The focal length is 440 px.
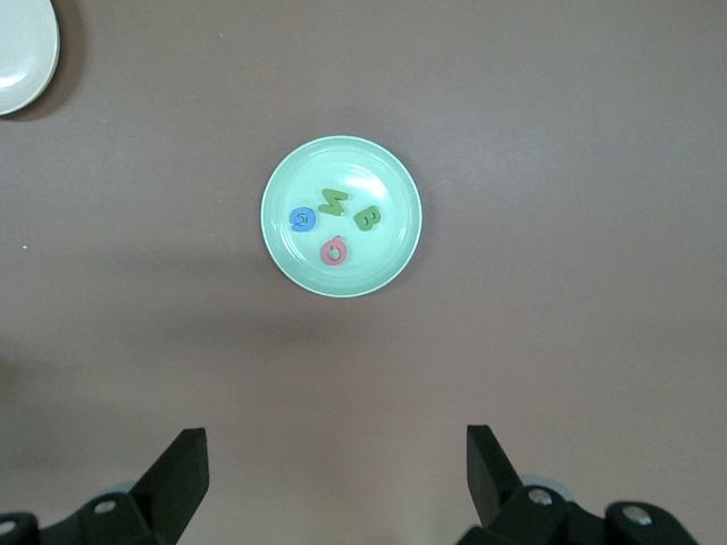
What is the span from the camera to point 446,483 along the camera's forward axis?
62.7cm

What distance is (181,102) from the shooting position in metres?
0.548

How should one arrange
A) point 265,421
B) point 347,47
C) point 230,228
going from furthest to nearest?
1. point 265,421
2. point 230,228
3. point 347,47

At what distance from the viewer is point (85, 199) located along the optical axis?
0.570 m

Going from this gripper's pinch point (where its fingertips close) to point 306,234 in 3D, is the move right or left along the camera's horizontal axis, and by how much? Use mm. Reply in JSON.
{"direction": "left", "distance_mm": 66}

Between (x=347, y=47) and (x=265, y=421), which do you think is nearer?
(x=347, y=47)

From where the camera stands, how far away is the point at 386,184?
1.817 ft

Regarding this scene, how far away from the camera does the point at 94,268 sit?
58.5 centimetres

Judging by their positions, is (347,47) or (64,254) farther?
(64,254)

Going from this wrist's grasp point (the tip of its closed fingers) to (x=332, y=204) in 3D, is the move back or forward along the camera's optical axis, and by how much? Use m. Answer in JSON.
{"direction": "forward", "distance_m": 0.397}

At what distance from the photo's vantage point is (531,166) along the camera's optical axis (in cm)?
55.3

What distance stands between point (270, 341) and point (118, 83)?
38.0cm

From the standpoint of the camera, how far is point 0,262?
1.922 ft

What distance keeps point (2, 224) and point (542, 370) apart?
29.47 inches

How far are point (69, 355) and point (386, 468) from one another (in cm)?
47.1

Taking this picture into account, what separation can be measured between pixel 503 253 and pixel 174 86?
46.8 centimetres

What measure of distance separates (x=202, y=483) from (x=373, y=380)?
47.0cm

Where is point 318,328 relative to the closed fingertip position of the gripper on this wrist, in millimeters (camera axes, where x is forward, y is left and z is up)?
(428, 53, -13)

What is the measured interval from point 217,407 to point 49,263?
0.974ft

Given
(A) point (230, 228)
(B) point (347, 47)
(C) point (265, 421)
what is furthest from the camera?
(C) point (265, 421)

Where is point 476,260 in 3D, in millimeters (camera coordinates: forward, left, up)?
(574, -144, 18)

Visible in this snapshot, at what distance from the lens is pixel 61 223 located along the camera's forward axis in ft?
1.888

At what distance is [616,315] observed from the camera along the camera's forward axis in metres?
0.582

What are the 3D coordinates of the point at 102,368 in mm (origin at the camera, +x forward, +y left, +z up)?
(607, 366, -131)

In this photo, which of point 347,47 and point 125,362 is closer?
point 347,47

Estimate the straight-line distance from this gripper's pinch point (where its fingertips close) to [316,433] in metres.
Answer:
0.485

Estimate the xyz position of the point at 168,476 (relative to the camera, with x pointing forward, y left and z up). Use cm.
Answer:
(12.0, 5.4, -5.6)
